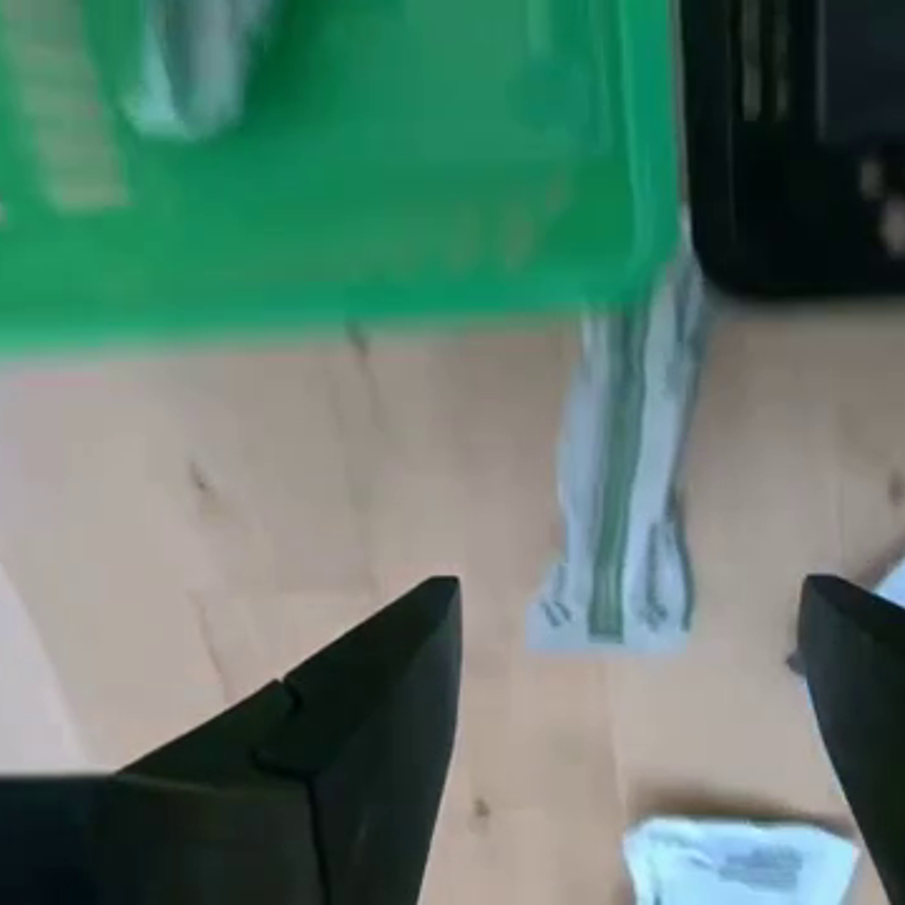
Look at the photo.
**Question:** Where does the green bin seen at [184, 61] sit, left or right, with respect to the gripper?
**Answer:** Easy: left.

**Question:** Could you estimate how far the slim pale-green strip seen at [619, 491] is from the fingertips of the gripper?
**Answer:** About 4.1 centimeters from the slim pale-green strip seen at [619, 491].

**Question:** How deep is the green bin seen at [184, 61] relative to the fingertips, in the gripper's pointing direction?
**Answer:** The green bin seen at [184, 61] is 4.1 centimeters ahead.

